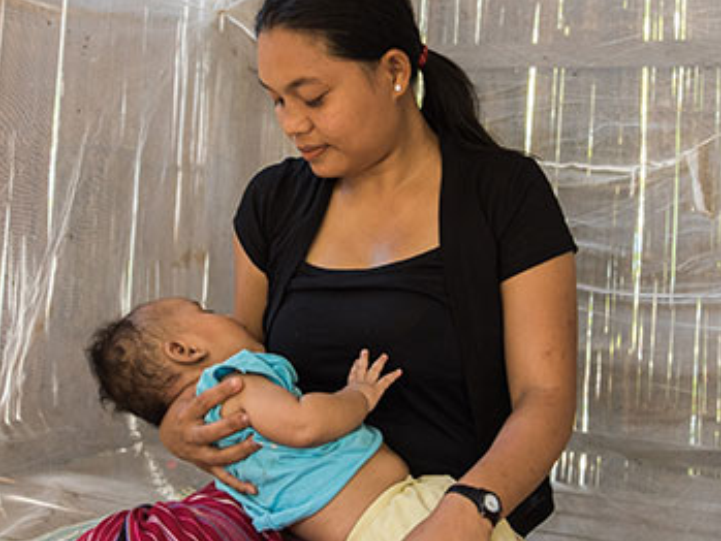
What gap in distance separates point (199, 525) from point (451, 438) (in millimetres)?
356

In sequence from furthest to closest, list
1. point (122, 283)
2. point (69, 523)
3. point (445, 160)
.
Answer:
1. point (122, 283)
2. point (69, 523)
3. point (445, 160)

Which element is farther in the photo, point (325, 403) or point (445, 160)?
point (445, 160)

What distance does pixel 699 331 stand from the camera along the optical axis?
2.63 metres

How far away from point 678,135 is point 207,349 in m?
1.35

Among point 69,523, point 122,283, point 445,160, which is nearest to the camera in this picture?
point 445,160

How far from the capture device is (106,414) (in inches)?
113

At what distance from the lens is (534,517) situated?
5.52ft

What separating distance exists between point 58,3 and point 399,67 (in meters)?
1.11

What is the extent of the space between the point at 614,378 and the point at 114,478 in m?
1.10

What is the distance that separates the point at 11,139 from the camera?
2420 mm

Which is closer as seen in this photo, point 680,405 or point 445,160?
point 445,160

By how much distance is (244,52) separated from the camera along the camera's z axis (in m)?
3.01

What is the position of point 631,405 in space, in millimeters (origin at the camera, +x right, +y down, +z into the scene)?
(580, 290, 2685)

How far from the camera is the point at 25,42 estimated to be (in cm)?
244

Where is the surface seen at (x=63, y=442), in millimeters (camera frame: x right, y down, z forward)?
(-643, 373, 2706)

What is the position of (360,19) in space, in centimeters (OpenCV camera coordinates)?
(0, -32, 160)

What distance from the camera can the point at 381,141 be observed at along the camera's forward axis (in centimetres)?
168

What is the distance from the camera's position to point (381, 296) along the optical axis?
1.66m

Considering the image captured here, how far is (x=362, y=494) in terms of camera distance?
1497 mm

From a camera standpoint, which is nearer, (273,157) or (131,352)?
(131,352)

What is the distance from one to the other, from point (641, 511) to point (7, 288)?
4.51 feet

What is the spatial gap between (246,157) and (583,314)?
3.01ft
